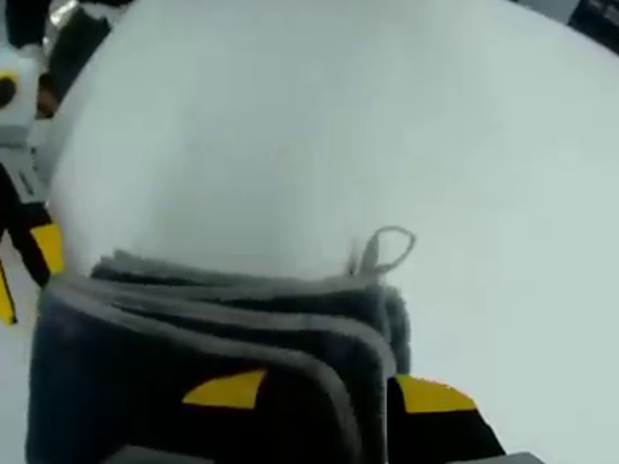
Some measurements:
- range to the point at (392, 321): 19.3 centimeters
- the point at (580, 359) z-depth: 18.4 centimeters
- spatial distance the point at (392, 321) to the point at (308, 82): 20.2 centimeters
- the point at (580, 359) / the point at (491, 171) distance: 17.3 centimeters
- far object the point at (575, 74) vs the point at (491, 171): The point at (575, 74)
- the point at (308, 82) depth from viewpoint: 26.7 centimeters
- estimated depth of the point at (479, 155): 24.6 centimeters
- the point at (213, 258) range from camera: 20.7 centimeters
